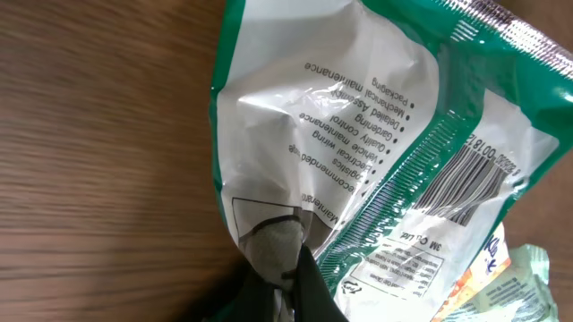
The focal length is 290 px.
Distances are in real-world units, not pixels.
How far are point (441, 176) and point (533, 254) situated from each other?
0.109 meters

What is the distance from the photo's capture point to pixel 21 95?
0.079 m

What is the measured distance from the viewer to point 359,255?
0.348 ft

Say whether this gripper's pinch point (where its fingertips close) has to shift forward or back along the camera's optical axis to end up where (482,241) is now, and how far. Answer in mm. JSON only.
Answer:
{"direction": "forward", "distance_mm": 21}

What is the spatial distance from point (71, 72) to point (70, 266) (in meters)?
0.068

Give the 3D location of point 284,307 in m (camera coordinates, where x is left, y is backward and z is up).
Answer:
(0.001, -0.079, -0.040)

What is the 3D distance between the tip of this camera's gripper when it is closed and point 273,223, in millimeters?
19

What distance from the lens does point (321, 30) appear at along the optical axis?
0.078 metres

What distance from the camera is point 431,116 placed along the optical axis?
0.088 meters

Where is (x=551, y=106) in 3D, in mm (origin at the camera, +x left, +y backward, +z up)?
(-96, -104, 20)

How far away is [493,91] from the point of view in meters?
0.094

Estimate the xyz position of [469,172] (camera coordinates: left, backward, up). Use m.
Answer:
(-0.063, -0.099, -0.004)

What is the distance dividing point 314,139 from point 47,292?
11.0 centimetres

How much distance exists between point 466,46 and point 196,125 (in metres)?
0.091

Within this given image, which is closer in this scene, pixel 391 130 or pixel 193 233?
pixel 391 130

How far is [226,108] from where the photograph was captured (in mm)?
80

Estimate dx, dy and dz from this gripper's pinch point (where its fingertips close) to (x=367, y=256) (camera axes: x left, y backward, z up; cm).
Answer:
(-3.1, -1.2, -0.1)

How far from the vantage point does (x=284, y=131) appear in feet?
0.263

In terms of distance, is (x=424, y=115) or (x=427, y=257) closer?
(x=424, y=115)

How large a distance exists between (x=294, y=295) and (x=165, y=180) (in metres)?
0.058

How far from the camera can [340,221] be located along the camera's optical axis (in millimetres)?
93

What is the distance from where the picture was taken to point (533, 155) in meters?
0.104

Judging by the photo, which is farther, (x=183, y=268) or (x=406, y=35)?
(x=183, y=268)

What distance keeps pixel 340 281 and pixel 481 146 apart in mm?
69

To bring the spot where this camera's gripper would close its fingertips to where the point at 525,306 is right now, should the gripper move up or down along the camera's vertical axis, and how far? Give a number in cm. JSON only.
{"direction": "down", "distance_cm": 4.5}
